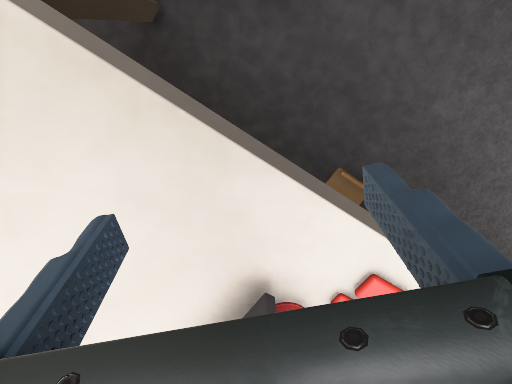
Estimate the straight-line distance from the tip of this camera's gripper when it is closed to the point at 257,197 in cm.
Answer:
13.3

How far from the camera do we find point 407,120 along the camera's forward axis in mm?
1029

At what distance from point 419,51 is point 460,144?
1.098 feet

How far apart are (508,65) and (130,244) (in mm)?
1147

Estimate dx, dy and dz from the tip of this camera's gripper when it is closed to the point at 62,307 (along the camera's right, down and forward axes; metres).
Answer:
(-0.054, 0.029, -0.046)

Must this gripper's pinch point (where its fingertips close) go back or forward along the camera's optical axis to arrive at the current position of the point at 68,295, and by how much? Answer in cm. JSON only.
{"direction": "back", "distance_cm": 4.2}

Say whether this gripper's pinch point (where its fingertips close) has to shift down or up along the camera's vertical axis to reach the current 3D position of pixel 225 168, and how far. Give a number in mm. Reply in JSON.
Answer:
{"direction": "up", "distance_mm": 27}

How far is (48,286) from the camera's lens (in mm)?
109

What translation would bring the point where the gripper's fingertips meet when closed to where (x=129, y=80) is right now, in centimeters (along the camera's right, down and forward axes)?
(-8.3, -8.7, 8.8)

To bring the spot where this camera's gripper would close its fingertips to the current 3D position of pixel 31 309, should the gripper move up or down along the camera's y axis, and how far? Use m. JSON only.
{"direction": "down", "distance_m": 0.027}

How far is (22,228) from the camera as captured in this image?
291 millimetres

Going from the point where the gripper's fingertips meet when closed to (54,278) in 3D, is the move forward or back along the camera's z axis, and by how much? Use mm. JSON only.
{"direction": "back", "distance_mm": 41}

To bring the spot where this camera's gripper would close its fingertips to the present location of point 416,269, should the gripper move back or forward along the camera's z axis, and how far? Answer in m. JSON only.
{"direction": "back", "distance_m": 0.048}

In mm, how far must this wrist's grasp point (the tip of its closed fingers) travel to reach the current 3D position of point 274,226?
150

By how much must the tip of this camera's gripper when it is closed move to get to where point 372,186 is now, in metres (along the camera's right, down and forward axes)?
(0.053, -0.010, -0.018)

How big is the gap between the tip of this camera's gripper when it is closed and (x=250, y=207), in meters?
0.137

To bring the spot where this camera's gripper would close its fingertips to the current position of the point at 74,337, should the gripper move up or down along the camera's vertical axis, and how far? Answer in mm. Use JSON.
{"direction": "down", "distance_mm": 39}

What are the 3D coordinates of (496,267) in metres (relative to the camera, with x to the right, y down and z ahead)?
(0.057, 0.018, 0.080)

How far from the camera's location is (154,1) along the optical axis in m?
0.826
